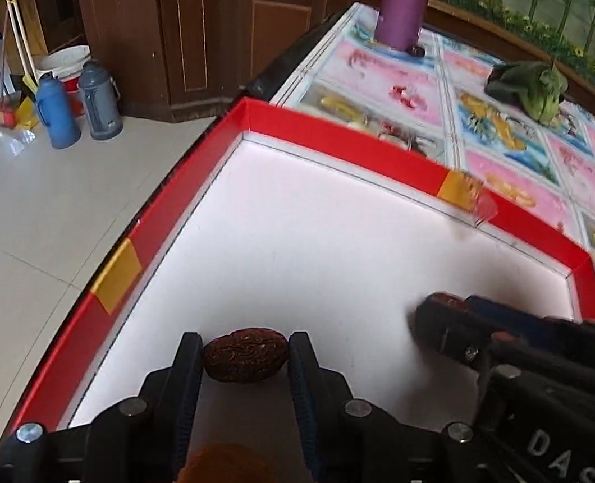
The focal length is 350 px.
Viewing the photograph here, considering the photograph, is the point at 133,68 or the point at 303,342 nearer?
the point at 303,342

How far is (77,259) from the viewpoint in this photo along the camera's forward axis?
3.146 feet

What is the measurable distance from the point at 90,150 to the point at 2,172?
46.9 cm

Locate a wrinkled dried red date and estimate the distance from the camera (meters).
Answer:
[245, 354], 0.111 meters

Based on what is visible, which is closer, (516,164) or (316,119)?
(316,119)

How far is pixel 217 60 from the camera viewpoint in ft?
4.338

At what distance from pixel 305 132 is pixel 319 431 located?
162 millimetres

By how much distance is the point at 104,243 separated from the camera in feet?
3.328

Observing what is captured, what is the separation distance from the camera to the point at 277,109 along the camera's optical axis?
0.186m

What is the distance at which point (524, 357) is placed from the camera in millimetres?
78

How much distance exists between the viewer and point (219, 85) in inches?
56.01

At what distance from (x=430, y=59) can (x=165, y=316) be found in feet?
1.552

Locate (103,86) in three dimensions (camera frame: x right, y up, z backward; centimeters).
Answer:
(-78.1, 66.7, -117.4)

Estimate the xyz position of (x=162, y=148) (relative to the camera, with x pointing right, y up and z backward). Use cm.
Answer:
(-55.5, 39.7, -133.5)

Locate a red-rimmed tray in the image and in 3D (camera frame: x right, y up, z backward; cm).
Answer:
(393, 151), at (5.6, 5.1, -18.8)

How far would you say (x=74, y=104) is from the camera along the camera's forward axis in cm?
124.1

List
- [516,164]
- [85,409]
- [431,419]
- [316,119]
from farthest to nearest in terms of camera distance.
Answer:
[516,164] > [316,119] > [431,419] > [85,409]

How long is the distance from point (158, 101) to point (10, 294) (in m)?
1.017

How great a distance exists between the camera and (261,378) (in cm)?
11.5
